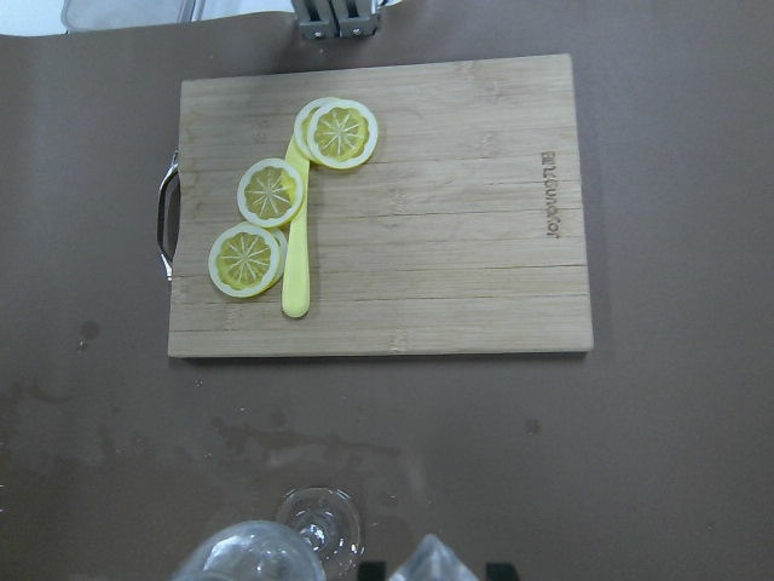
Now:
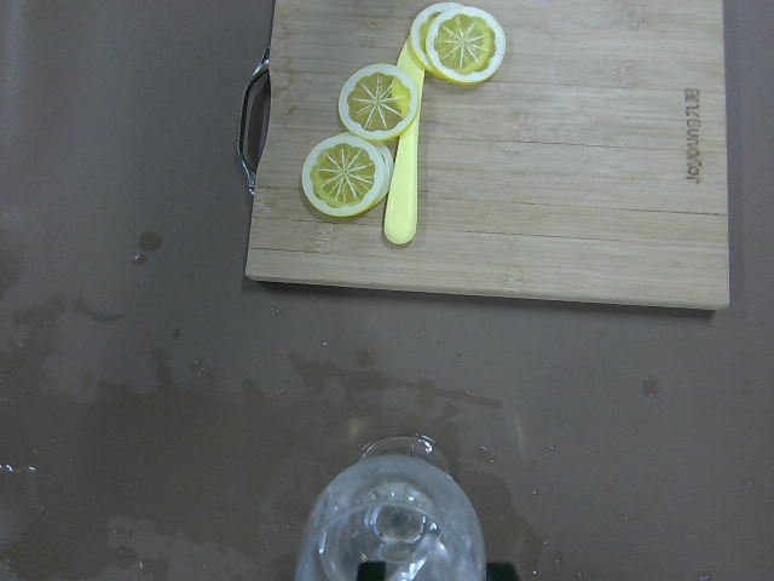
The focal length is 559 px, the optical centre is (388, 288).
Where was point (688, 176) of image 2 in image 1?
[548, 232]
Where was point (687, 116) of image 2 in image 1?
[545, 178]
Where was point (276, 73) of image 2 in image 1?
[184, 174]
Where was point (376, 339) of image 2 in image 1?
[287, 401]
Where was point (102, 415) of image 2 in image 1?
[58, 487]
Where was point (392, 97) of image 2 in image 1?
[282, 187]
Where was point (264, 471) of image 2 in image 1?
[197, 526]
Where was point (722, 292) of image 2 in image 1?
[586, 336]
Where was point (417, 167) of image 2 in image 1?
[308, 247]
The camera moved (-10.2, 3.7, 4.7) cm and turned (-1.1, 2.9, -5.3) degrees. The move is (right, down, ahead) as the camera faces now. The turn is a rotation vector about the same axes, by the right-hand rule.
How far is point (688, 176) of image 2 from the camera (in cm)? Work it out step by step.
Same point in image 1: (548, 232)
Lens distortion: small
Corrected for the turn = (548, 232) rotated by (1.1, -2.9, 5.3) degrees = (523, 236)
Parallax in x = 523 - 688 = -165 px
Pixels from centre = 523 - 388 = 135 px
Depth = (focal length * move right - pixels from centre * move ahead) / parallax = (559 * (-10.2) - 135 * 4.7) / (-165) = (-5701.8 - 634.5) / (-165) = -6336.3 / (-165) = 38.4 cm
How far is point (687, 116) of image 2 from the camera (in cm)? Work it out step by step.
Same point in image 1: (545, 178)
Lens distortion: small
Corrected for the turn = (545, 178) rotated by (1.1, -2.9, 5.3) degrees = (525, 182)
Parallax in x = 525 - 687 = -162 px
Pixels from centre = 525 - 388 = 137 px
Depth = (focal length * move right - pixels from centre * move ahead) / parallax = (559 * (-10.2) - 137 * 4.7) / (-162) = (-5701.8 - 643.9) / (-162) = -6345.7 / (-162) = 39.2 cm
